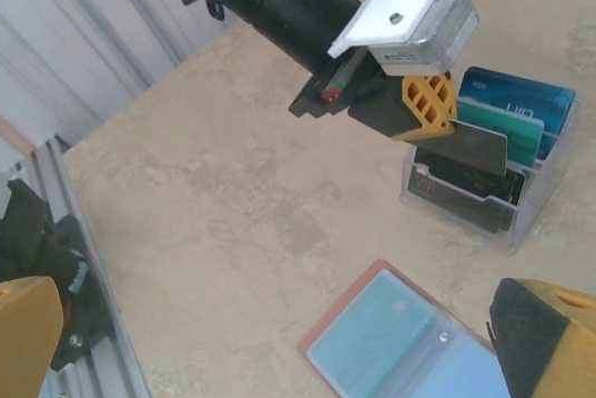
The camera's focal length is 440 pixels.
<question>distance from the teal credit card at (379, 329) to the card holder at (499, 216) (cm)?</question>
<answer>About 13 centimetres.</answer>
